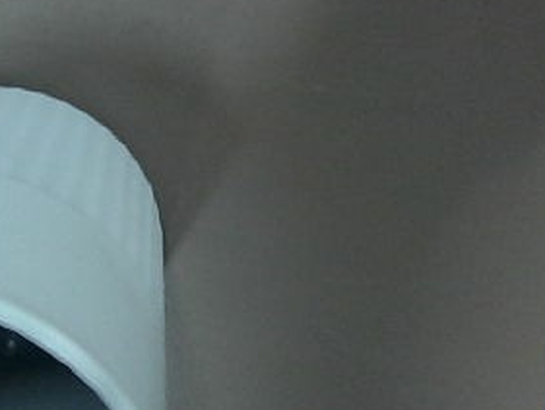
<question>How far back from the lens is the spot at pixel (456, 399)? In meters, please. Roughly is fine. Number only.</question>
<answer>0.25</answer>
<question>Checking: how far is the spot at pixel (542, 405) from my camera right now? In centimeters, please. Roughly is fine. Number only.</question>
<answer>25</answer>
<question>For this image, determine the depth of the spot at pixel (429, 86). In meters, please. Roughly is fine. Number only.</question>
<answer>0.21</answer>
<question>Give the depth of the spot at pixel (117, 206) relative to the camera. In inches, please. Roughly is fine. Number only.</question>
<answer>7</answer>
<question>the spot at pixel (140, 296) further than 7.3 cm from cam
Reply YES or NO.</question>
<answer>YES</answer>
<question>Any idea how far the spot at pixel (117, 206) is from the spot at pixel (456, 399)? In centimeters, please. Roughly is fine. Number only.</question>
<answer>12</answer>
